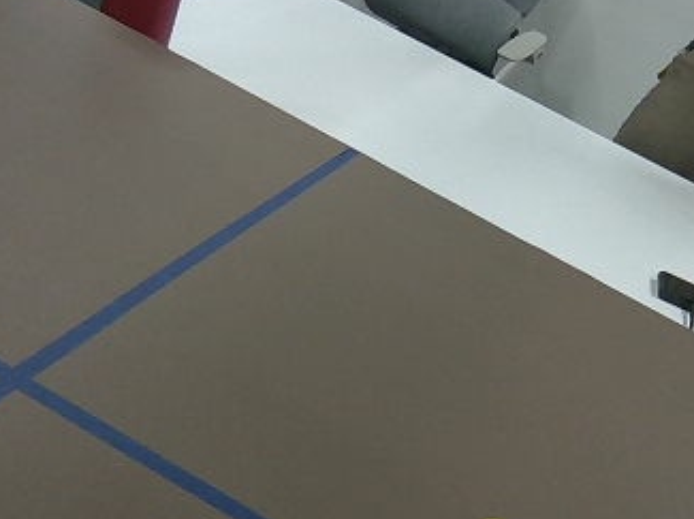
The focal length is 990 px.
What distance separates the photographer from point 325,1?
1466 millimetres

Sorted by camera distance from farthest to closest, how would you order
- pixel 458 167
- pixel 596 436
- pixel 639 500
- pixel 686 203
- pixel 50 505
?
pixel 686 203 > pixel 458 167 > pixel 596 436 > pixel 639 500 > pixel 50 505

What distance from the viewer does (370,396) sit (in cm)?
54.2

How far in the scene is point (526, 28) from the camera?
2.575 m

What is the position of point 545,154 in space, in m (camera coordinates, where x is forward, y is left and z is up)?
(1.260, -0.255, 0.134)

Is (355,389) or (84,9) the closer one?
(355,389)

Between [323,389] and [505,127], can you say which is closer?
[323,389]

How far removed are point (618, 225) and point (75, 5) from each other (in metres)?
0.644

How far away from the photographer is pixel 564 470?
0.544 meters

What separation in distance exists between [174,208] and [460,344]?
19.9cm

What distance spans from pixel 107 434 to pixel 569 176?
0.885m

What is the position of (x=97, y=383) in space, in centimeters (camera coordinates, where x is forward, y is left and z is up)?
(48.0, 11.8, -5.9)

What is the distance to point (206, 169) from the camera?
68.9cm

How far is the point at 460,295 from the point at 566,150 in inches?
27.19

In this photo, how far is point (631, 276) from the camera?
1048 mm

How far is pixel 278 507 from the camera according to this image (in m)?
0.451

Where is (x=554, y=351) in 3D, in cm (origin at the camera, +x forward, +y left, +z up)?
(64.8, -13.7, -6.1)

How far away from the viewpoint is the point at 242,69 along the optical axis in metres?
1.141

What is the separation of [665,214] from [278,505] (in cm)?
91.2

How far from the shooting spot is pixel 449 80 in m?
1.370

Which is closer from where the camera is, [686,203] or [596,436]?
[596,436]

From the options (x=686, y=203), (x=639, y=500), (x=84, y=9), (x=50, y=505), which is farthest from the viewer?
(x=686, y=203)
